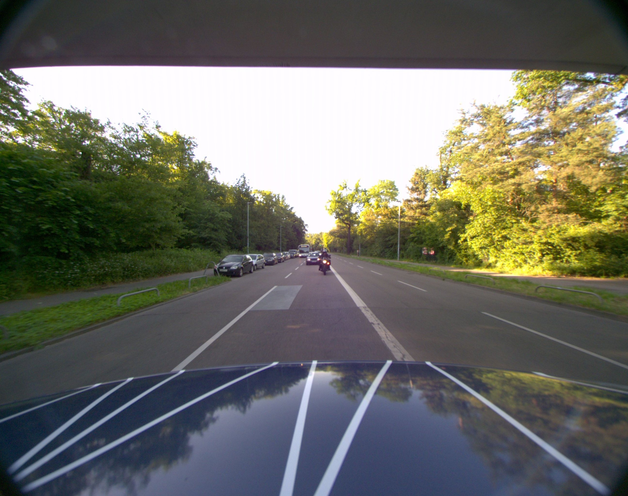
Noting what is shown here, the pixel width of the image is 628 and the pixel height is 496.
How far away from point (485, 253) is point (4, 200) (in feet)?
84.0

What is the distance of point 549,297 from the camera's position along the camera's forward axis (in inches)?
308

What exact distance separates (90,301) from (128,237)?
12.3 feet

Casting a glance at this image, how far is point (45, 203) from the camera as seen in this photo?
24.6ft

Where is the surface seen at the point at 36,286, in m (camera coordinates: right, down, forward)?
(-9.43, 1.21, 7.46)

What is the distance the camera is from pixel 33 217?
7.48 metres

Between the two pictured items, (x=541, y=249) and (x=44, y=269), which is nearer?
(x=44, y=269)

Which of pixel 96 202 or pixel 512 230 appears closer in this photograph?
pixel 96 202

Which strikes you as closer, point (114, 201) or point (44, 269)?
point (44, 269)

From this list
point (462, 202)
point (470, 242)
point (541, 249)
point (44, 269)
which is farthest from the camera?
point (470, 242)

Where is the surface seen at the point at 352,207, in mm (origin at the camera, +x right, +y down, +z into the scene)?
(9607, -11170, 56842)

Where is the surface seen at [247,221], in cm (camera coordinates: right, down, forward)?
(-1186, -500, 3868)

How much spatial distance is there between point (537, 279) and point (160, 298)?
18.8 metres

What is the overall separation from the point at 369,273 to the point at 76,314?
1527 centimetres

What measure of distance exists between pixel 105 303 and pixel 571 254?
2178 centimetres

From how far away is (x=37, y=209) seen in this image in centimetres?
771

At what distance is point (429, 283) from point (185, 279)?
14713 mm

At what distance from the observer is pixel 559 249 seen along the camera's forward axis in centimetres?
1263

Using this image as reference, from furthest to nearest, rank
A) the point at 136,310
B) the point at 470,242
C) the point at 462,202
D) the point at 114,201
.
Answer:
1. the point at 470,242
2. the point at 462,202
3. the point at 114,201
4. the point at 136,310

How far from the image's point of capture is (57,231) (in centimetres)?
783

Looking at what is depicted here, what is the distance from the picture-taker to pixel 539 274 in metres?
13.1

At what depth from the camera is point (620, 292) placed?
859 centimetres

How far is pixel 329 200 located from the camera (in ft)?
218
